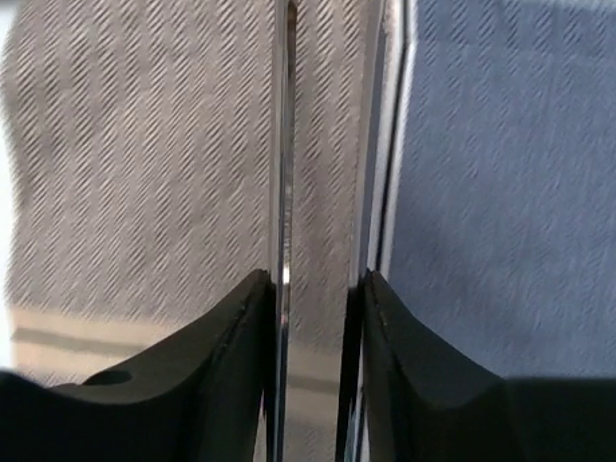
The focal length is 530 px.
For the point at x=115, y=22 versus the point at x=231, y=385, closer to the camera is the point at x=231, y=385.
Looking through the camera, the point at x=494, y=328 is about 18.0 centimetres away.
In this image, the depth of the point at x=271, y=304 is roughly 14.4 centimetres.
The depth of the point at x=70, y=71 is 19.8 centimetres.
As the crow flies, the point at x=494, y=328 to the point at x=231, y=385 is 11.9 centimetres.
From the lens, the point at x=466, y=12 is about 17.0 centimetres away.
